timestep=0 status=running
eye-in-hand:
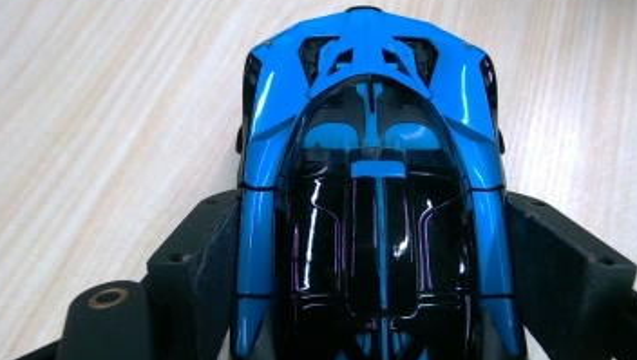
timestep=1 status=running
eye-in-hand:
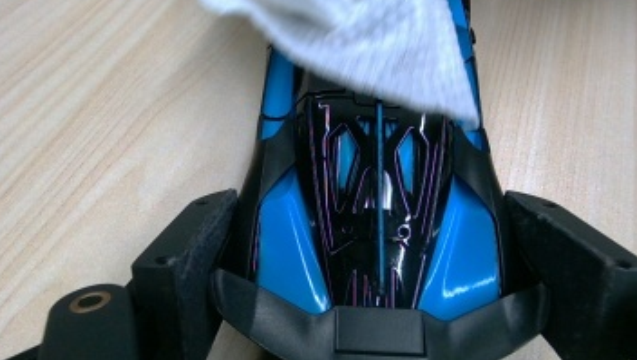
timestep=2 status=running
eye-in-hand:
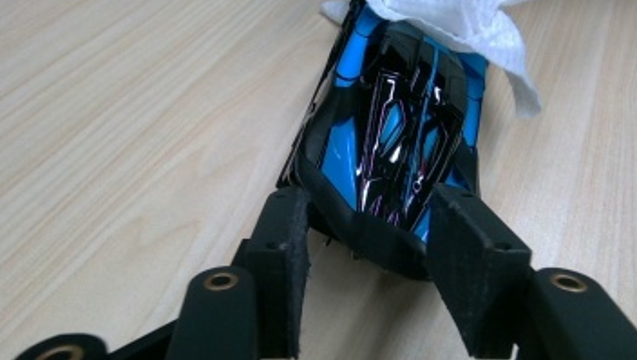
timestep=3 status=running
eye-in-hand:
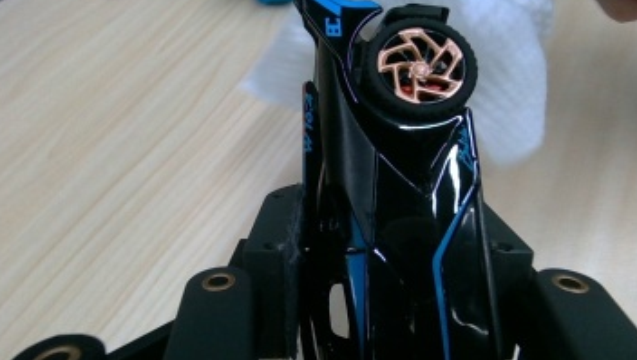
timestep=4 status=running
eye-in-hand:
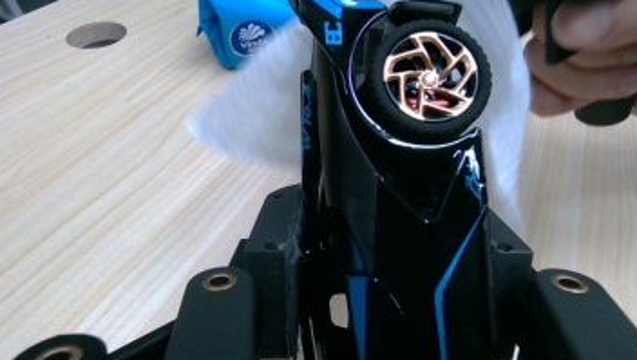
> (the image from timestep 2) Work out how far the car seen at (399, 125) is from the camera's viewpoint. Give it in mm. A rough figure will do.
Approximately 112 mm.
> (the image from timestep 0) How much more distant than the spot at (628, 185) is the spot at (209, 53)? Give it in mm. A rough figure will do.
Approximately 37 mm.
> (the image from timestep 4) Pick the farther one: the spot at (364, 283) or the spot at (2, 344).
The spot at (2, 344).
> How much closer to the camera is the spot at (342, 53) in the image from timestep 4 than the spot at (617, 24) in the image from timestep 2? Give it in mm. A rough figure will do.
144 mm.
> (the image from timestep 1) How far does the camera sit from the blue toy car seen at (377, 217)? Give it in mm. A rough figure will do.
Approximately 76 mm.
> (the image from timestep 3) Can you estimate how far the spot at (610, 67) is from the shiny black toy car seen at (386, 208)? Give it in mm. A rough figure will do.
Approximately 226 mm.
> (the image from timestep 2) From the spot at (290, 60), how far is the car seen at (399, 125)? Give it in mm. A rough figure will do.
Approximately 120 mm.
